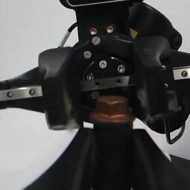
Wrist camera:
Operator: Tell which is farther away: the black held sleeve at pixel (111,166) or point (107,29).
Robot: Point (107,29).
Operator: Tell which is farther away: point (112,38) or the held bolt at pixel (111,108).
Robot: Point (112,38).
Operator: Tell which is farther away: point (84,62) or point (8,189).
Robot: Point (8,189).
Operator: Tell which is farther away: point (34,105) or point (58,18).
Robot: Point (58,18).
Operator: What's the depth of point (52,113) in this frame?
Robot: Approx. 4.1 inches.
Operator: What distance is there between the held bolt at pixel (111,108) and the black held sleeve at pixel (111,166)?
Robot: Approx. 0.9 inches.
